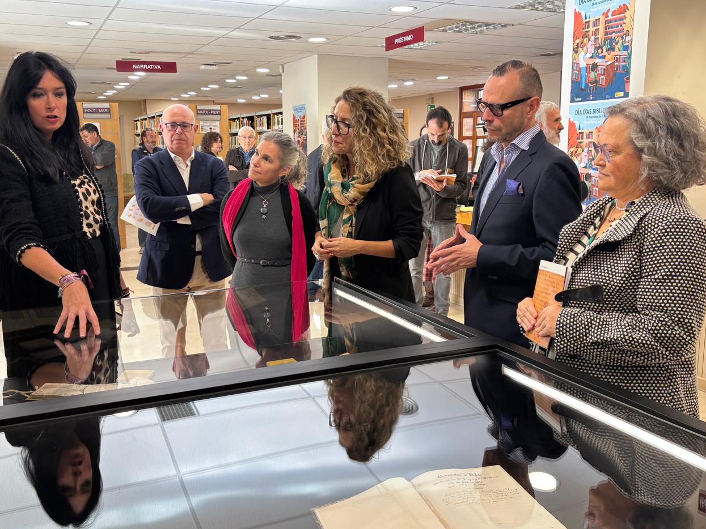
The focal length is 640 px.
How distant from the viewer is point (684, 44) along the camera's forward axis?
15.1 feet

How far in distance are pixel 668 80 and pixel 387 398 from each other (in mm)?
4288

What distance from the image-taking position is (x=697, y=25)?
461 centimetres

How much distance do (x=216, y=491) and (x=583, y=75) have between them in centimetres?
484

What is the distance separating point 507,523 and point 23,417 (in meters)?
0.81

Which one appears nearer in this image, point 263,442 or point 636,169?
point 263,442

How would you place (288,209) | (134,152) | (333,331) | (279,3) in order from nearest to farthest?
(333,331) → (288,209) → (279,3) → (134,152)

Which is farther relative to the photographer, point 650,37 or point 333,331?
point 650,37

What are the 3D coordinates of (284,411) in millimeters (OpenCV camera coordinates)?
(-128, 273, 1185)

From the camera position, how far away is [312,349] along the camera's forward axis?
1.52 meters

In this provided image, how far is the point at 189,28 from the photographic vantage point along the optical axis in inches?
277

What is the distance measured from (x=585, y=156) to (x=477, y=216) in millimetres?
2840

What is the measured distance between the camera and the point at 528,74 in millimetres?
2238

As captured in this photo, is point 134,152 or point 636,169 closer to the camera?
point 636,169

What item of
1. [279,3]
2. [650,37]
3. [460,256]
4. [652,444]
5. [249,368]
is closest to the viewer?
[652,444]

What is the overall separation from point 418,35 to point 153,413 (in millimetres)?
6455

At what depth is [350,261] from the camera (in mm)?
2610

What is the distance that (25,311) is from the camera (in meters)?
1.84

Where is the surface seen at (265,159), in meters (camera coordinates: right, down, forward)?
(-0.42, -0.50, 3.01)

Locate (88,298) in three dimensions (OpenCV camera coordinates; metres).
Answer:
(-0.69, 0.09, 1.66)

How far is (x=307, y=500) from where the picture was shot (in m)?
0.93

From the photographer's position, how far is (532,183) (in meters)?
2.14

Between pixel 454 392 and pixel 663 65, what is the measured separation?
418 cm
